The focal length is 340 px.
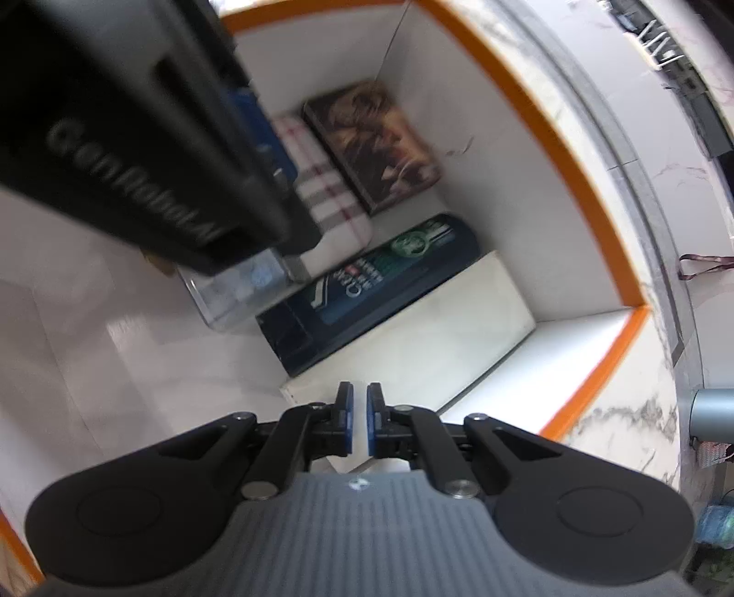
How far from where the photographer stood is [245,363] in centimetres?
18.0

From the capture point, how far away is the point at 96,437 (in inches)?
5.86

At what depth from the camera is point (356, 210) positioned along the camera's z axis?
0.665 ft

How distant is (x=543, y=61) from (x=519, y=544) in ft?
4.738

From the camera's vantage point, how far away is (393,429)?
0.089m

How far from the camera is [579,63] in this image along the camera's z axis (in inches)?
37.22

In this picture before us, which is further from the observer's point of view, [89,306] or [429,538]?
[89,306]

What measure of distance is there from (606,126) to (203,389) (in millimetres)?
1477

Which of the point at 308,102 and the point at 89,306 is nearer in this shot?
the point at 89,306

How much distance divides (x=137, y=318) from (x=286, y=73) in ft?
0.558

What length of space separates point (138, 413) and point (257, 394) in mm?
76

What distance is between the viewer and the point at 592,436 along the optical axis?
0.236 meters

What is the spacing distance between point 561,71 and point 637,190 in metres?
0.540

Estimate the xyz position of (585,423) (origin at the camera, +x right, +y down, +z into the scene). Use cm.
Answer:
(18.8, 9.7, 23.5)

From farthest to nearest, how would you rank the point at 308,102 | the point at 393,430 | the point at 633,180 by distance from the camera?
the point at 633,180 > the point at 308,102 > the point at 393,430

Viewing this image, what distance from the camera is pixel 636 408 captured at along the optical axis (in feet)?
0.842

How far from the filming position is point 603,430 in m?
0.241

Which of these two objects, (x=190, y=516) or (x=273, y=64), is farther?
(x=273, y=64)

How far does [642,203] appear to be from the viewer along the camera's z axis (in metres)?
0.912

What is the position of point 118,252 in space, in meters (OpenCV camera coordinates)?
(-0.153, -0.035, 0.168)

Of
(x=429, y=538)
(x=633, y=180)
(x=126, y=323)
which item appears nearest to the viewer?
(x=429, y=538)

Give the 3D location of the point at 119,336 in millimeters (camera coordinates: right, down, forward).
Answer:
(-146, 16, 163)

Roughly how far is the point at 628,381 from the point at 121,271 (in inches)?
16.85
